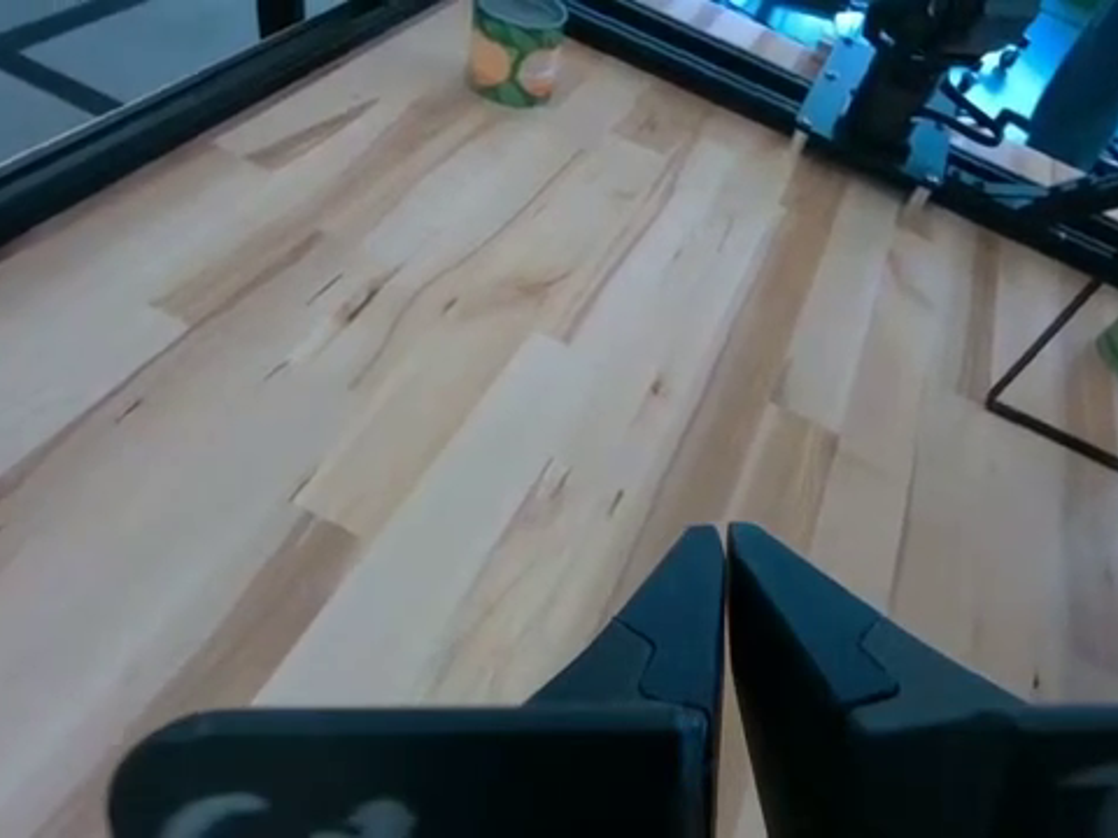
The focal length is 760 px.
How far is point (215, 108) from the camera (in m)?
0.439
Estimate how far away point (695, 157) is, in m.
0.561
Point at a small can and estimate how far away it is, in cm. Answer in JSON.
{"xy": [501, 66], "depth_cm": 51.8}
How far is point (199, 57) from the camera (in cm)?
193.3
